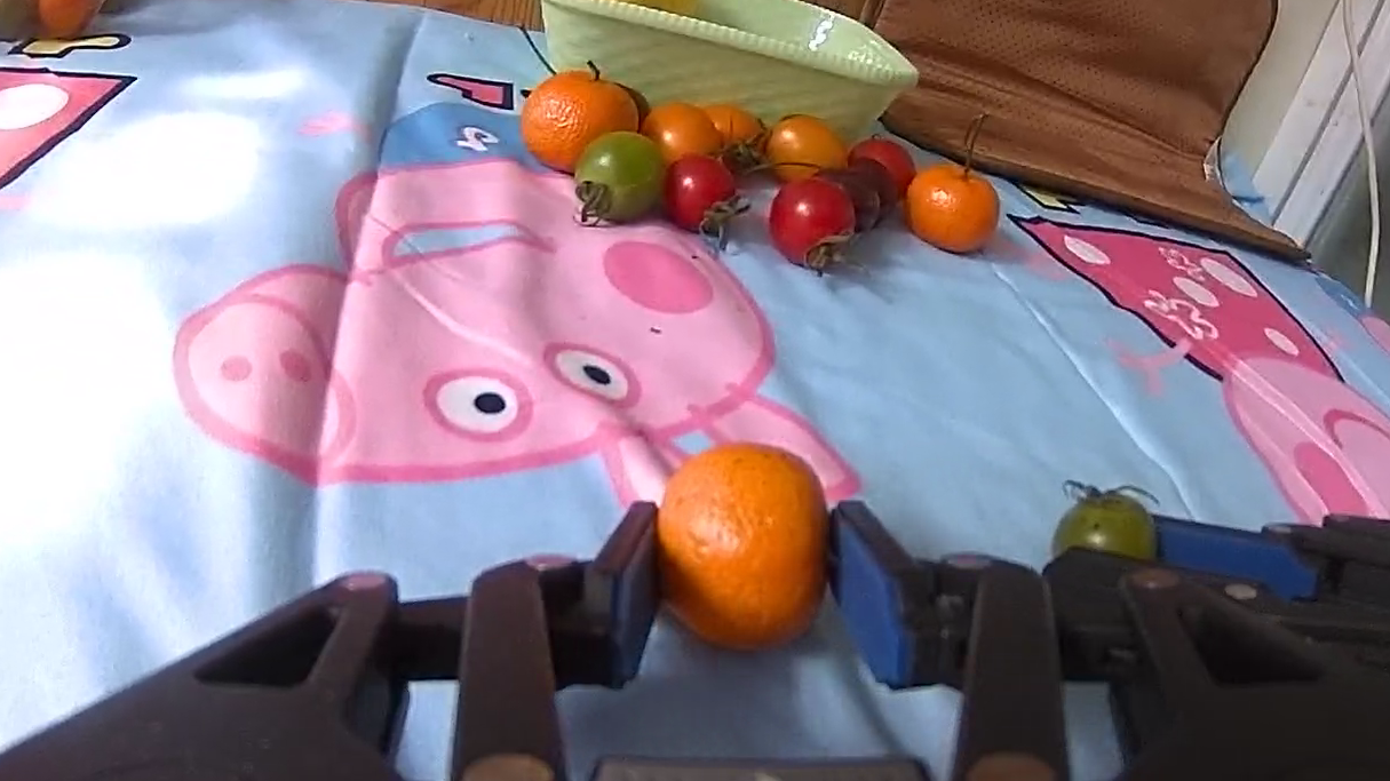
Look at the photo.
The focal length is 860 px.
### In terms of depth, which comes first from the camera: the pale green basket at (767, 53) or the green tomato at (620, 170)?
The green tomato is closest.

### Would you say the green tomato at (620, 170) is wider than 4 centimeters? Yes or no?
no

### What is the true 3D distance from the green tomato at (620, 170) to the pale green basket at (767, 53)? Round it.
approx 10 centimeters

